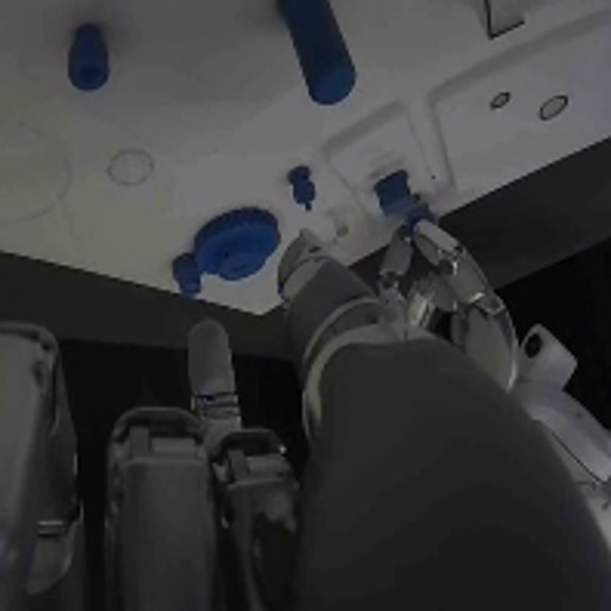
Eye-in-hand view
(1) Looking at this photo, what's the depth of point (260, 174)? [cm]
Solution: 24.7 cm
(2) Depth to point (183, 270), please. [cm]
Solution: 29.0 cm
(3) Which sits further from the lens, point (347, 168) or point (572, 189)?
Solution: point (572, 189)
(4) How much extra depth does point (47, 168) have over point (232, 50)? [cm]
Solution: 2.4 cm
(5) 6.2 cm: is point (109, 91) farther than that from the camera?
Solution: yes
